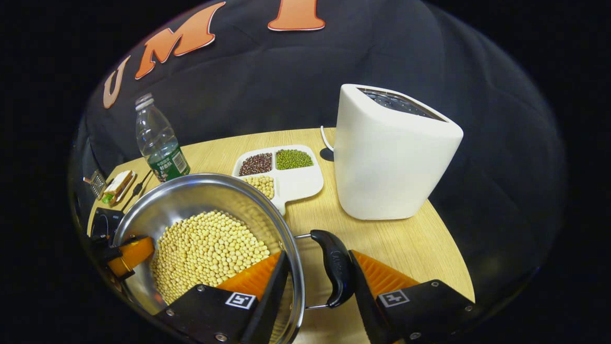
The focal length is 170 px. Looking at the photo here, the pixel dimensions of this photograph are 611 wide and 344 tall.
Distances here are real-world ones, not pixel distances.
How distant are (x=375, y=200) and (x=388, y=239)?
64 mm

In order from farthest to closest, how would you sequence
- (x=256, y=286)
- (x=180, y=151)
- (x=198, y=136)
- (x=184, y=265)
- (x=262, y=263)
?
(x=198, y=136) → (x=180, y=151) → (x=184, y=265) → (x=262, y=263) → (x=256, y=286)

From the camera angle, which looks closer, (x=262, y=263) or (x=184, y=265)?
(x=262, y=263)

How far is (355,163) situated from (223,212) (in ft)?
0.614

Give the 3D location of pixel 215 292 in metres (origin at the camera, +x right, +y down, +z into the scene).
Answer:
(-0.050, 0.070, 0.060)

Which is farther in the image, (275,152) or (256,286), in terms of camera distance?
(275,152)

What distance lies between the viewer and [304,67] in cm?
44.4

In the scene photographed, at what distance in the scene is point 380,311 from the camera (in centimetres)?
4.8

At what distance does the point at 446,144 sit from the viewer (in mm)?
135

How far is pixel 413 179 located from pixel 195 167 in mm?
448

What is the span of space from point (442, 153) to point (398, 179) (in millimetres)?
63

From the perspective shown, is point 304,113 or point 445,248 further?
point 304,113

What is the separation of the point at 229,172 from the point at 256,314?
0.333m

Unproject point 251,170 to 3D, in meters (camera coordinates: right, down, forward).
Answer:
(-0.106, -0.005, 0.326)

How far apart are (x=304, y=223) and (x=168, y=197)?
21.0 cm

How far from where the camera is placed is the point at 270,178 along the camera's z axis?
0.965 feet

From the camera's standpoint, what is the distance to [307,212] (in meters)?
0.244

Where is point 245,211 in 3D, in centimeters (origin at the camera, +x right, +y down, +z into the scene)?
(-7.3, 5.2, 19.3)

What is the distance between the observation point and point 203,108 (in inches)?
18.99

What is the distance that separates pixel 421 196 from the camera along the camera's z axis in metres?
0.191

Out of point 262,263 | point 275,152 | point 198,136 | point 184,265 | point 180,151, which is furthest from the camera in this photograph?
point 198,136

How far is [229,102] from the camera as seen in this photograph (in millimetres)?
489

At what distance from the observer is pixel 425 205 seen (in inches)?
9.31
